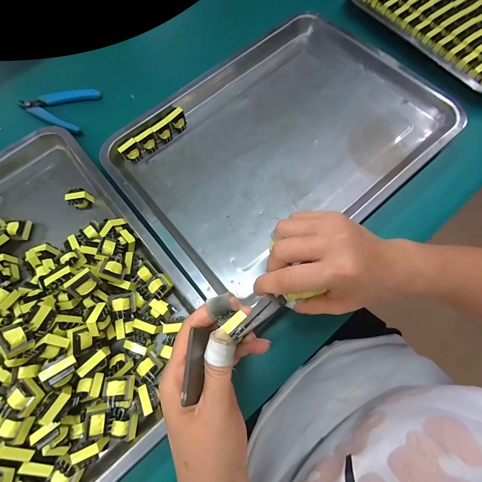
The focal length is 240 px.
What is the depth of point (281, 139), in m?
0.300
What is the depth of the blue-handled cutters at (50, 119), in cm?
35.3
